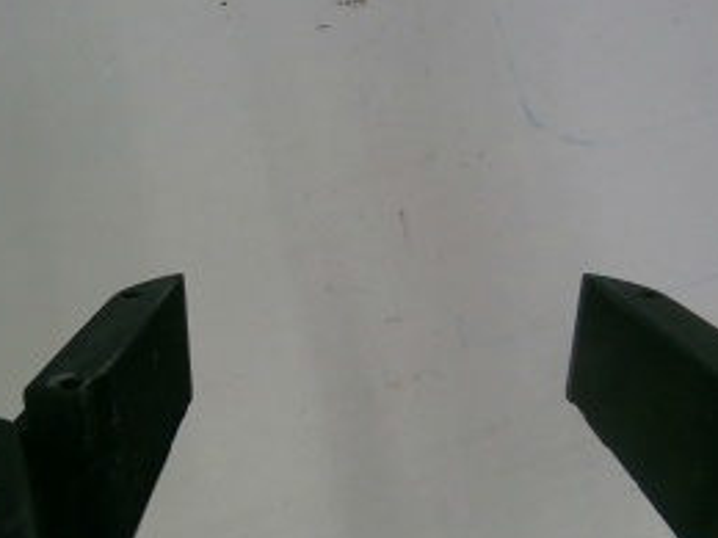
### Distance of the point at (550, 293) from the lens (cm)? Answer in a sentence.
Seen from the camera, the point at (550, 293) lies at a depth of 26.7 cm.

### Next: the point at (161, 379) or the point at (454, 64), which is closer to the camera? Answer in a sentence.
Of the point at (454, 64) and the point at (161, 379), the one nearer the lens is the point at (161, 379).

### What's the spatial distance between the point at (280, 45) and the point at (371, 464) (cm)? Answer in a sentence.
Going straight from the point at (280, 45) to the point at (371, 464) covers 18.0 cm.

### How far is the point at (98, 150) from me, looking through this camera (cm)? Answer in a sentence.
The distance between the lens and the point at (98, 150) is 23.7 cm.

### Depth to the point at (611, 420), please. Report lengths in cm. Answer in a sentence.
From where the picture was taken, the point at (611, 420) is about 9.4 cm away.

